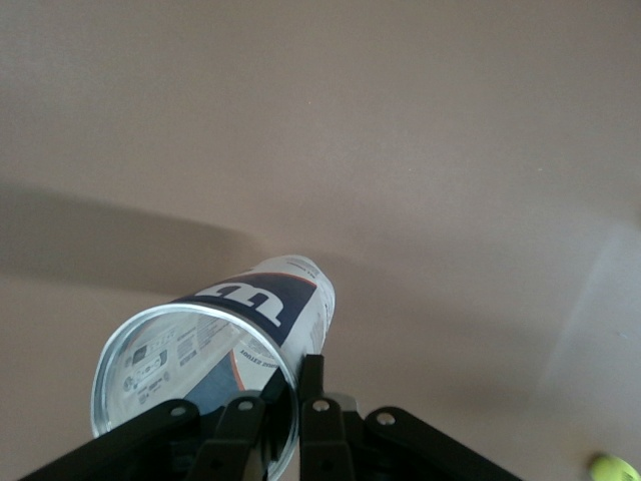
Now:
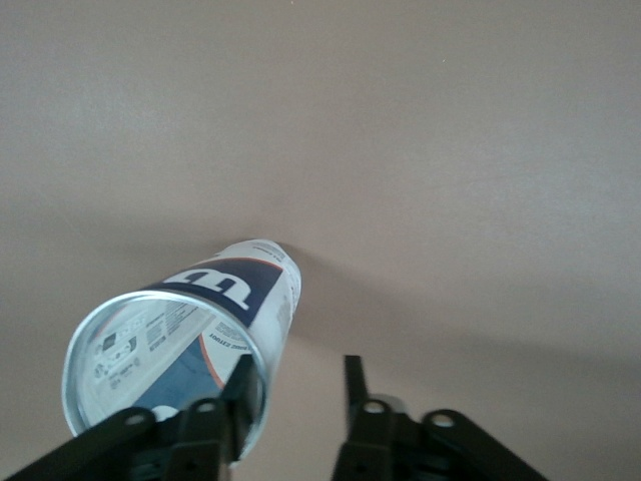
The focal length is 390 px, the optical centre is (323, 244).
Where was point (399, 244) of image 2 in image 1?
[358, 298]
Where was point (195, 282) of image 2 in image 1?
moved
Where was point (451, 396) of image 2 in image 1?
[374, 397]
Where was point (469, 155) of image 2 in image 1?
[413, 240]
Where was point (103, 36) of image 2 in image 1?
[126, 98]
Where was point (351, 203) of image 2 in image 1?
[329, 268]
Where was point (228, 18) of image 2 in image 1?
[254, 107]
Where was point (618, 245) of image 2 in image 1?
[483, 301]
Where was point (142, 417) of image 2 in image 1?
on the gripper
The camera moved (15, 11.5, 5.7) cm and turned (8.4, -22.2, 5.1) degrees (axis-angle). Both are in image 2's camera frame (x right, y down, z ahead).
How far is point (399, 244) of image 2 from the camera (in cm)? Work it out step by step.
Match in image 1: (358, 298)
Lens distortion: small
Without the rotation = (358, 298) rotated by (-8.4, 22.2, -5.1) degrees = (538, 358)
Disparity in x = 538 − 399 = 139 px
Pixels from centre = 538 − 323 = 215 px
Depth = (focal length × move right − pixels from centre × move ahead) ÷ disparity = (390 × 15 − 215 × 5.7) ÷ 139 = (5850 − 1225.5) ÷ 139 = 4624.5 ÷ 139 = 33.3 cm
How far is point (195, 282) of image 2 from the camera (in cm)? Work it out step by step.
Match in image 1: it moved, so can't triangulate
Estimated depth ≈ 16.2 cm
